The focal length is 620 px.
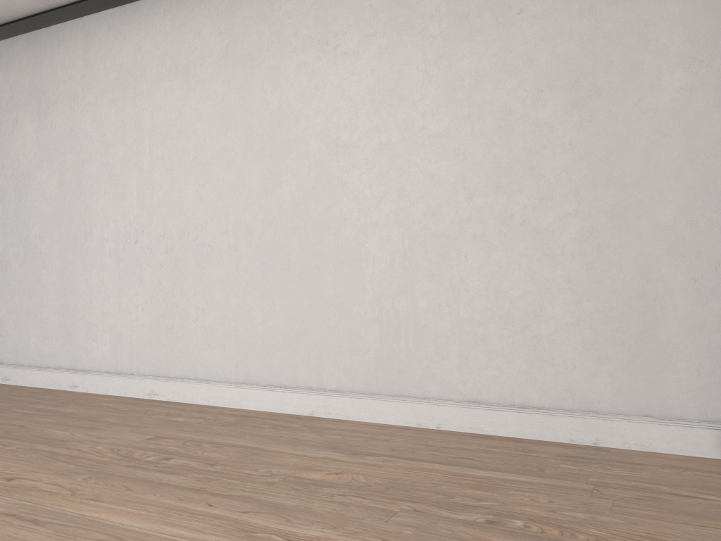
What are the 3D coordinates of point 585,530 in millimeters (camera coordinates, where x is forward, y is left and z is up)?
(1745, -629, -710)

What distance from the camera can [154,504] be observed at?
6.50 ft

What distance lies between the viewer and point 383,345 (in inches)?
122

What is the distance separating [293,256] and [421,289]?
749mm

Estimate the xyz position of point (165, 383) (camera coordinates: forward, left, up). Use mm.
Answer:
(3714, 1158, -640)

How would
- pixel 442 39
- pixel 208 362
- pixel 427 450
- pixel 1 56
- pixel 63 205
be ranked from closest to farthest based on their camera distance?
pixel 427 450, pixel 442 39, pixel 208 362, pixel 63 205, pixel 1 56

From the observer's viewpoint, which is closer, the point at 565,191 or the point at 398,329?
the point at 565,191

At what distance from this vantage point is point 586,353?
2666 millimetres

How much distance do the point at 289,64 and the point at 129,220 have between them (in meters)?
1.43

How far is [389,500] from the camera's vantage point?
199cm

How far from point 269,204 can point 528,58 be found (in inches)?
59.5

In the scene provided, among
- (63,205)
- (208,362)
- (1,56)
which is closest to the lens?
(208,362)

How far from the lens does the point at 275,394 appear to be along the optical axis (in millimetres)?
3358

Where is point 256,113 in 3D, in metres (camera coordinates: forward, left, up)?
(3.45, 0.57, 0.90)

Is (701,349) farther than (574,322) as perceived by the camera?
No

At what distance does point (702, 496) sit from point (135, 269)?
3.20 m

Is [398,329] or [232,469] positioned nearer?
[232,469]

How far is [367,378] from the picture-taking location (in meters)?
3.14

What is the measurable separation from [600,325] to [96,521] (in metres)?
2.03

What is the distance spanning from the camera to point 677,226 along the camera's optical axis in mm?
2511

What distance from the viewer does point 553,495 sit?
2027 millimetres

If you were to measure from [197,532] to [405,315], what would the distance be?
5.09 ft

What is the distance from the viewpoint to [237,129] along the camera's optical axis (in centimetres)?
351
